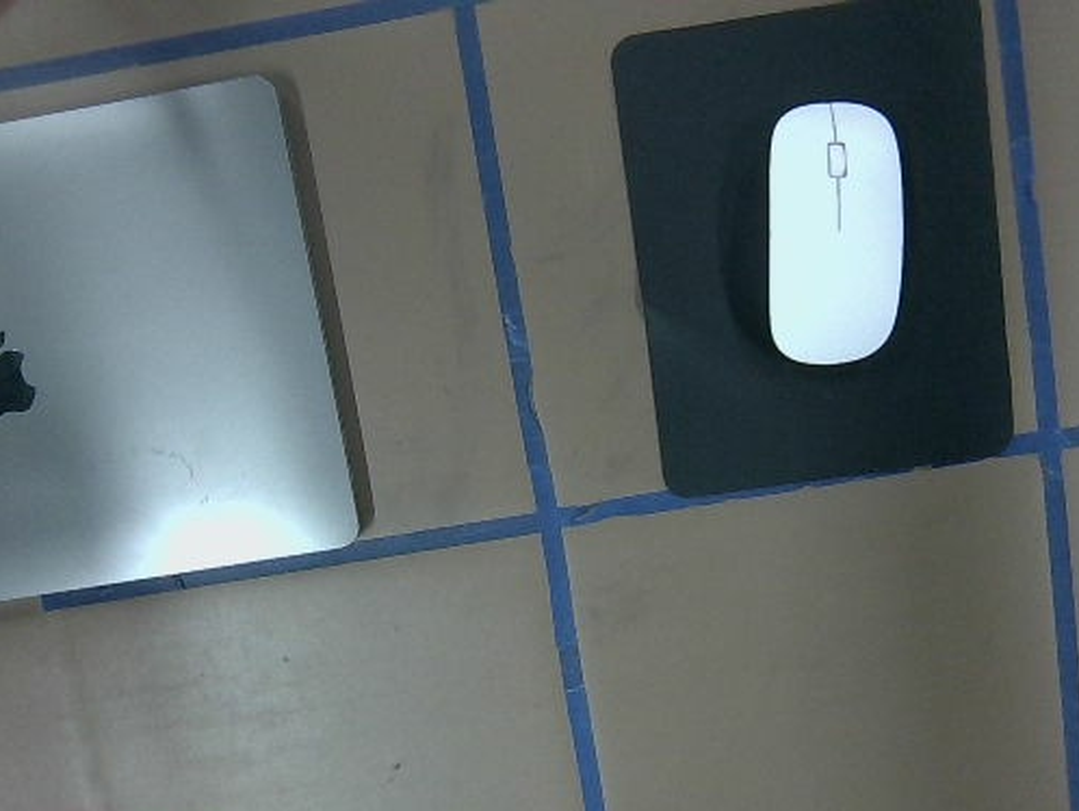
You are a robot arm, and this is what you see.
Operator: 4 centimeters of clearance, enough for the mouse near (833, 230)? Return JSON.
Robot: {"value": false}
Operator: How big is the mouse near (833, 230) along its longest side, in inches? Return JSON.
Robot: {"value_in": 4.4}
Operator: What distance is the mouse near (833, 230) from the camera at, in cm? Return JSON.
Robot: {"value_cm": 43.7}
